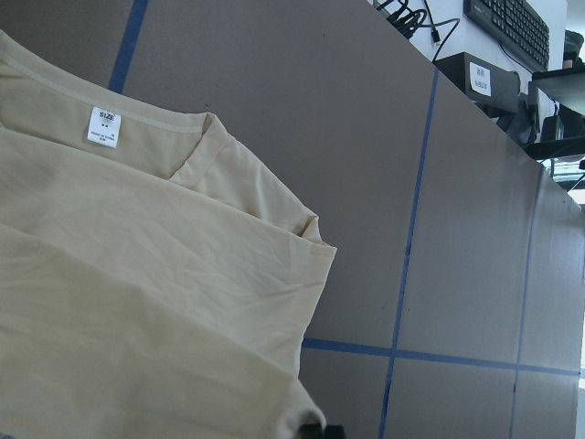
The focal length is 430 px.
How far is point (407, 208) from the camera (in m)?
0.561
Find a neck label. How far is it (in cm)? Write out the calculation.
Position in the image: (105, 126)
Edge pixels: (100, 143), (107, 112)
Apparent size = sqrt((107 - 100)^2 + (143 - 112)^2) = 32 px
Actual size ≈ 2.4 cm
Distance = focal length * actual size / apparent size = 430 * 2.4 / 32 = 32.2 cm
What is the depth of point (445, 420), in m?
0.618
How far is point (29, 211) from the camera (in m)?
0.270
